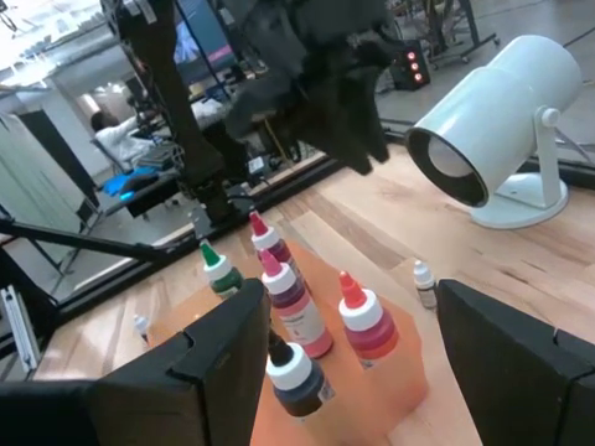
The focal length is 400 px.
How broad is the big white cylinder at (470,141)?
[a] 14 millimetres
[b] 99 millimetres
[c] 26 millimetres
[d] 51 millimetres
[b] 99 millimetres

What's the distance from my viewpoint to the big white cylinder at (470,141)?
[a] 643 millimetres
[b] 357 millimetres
[b] 357 millimetres

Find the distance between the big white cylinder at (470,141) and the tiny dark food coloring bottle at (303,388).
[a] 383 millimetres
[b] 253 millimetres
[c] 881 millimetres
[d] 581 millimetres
[b] 253 millimetres

